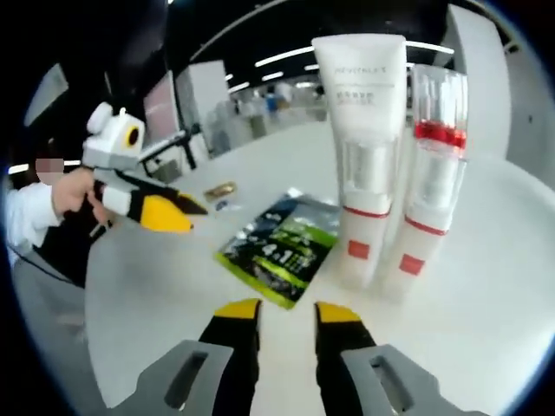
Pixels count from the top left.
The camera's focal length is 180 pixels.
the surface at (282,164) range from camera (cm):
42
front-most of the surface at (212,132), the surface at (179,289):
surface at (179,289)
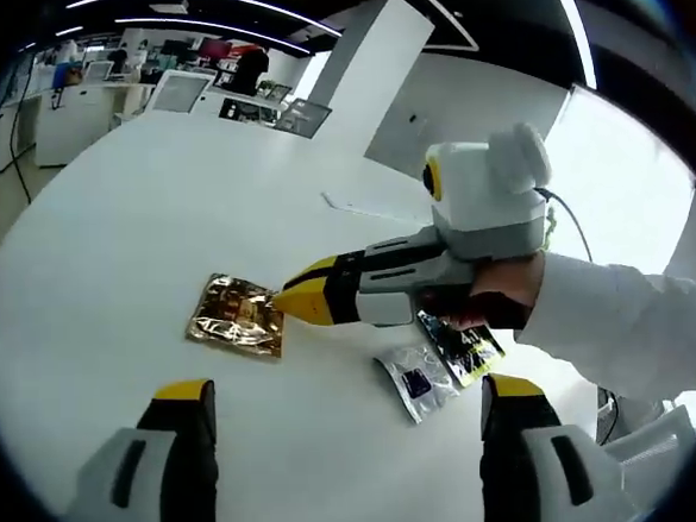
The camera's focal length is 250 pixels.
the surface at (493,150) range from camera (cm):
10
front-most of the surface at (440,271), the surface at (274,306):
surface at (440,271)
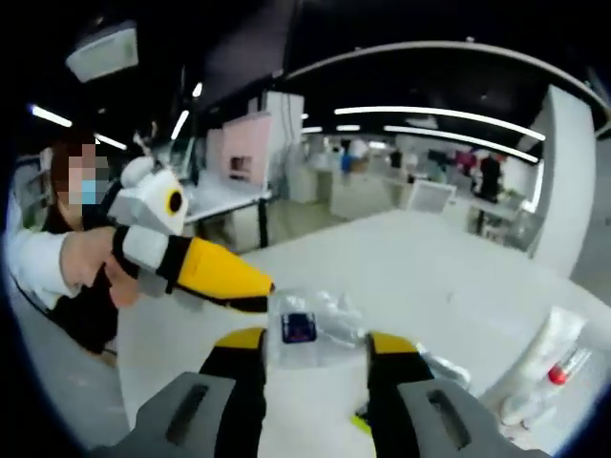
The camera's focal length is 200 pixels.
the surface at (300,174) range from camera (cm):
342
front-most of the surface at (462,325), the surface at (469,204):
surface at (462,325)
